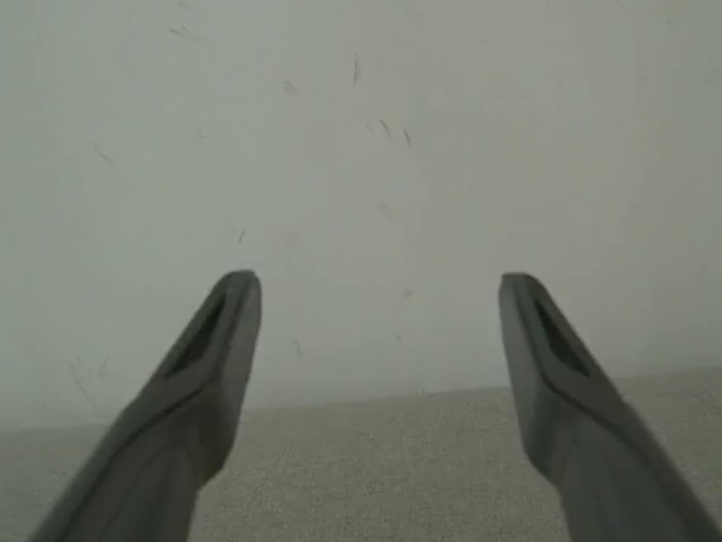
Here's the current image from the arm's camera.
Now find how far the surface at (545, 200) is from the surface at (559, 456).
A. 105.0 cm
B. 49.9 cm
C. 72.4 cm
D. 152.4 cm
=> B. 49.9 cm
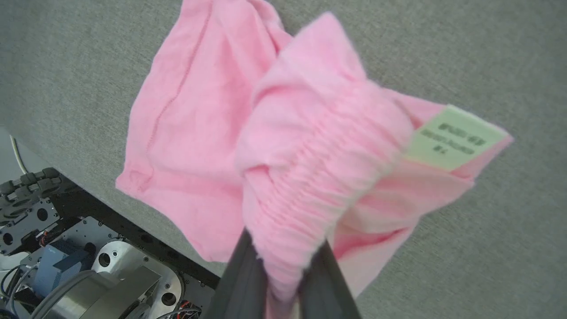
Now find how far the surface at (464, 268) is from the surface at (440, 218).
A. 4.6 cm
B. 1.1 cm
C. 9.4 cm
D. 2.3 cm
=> A. 4.6 cm
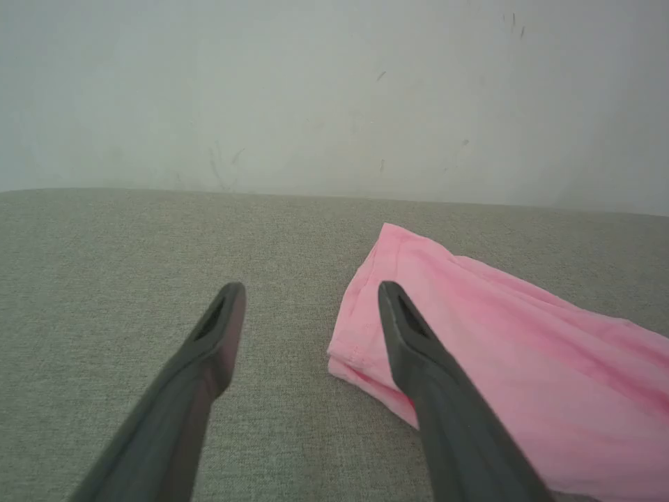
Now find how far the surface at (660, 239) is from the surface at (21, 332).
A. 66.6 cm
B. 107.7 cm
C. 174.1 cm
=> A. 66.6 cm
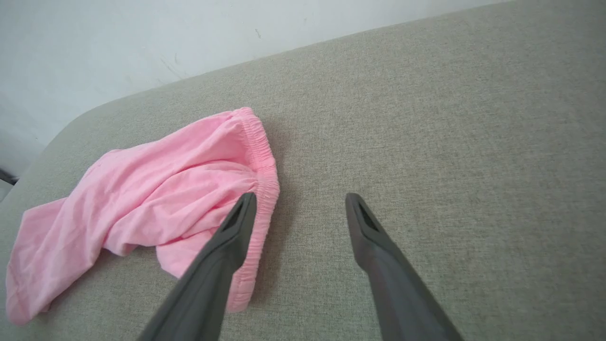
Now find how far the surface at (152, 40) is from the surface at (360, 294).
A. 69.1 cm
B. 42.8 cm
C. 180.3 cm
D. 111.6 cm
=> A. 69.1 cm
